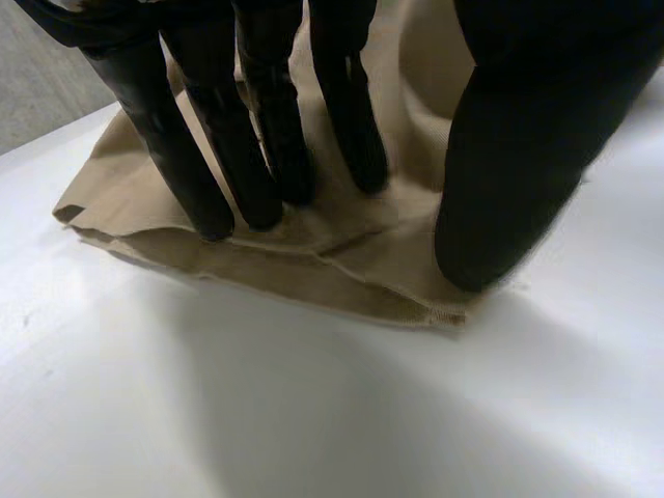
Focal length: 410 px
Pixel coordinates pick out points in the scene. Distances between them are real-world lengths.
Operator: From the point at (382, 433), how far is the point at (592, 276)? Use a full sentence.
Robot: As the crow flies, the point at (382, 433) to the point at (592, 276) is 10.2 cm.
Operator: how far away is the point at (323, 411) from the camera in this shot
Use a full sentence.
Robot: Seen from the camera, the point at (323, 411) lies at a depth of 13.3 cm.
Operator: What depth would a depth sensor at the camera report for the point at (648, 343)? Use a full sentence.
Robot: The distance between the camera and the point at (648, 343) comes out to 13.3 cm.
